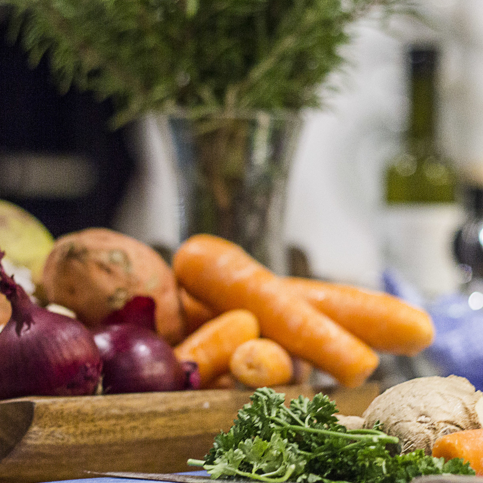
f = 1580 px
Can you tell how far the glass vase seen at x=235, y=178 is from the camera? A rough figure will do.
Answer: 117 centimeters
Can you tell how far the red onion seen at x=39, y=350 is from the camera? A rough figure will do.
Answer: 90 centimeters
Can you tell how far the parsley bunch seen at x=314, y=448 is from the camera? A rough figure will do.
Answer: 80 centimeters
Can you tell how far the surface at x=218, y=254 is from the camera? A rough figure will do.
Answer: 108 centimeters
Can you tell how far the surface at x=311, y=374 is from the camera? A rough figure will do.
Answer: 109 centimeters
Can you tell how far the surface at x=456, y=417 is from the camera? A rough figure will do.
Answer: 84 centimeters
